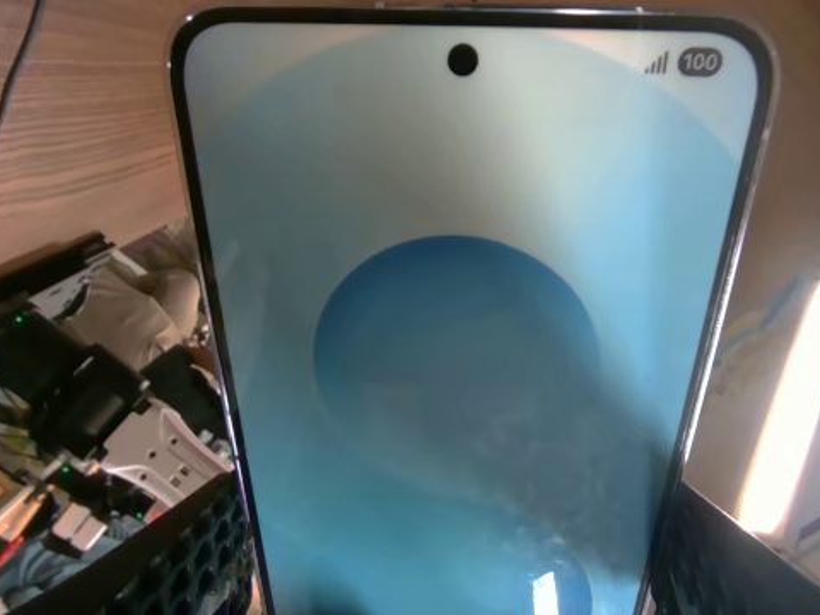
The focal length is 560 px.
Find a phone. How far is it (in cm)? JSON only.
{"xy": [468, 168], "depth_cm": 7.1}
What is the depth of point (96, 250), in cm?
56.3
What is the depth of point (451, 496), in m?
0.093
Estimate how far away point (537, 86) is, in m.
0.066
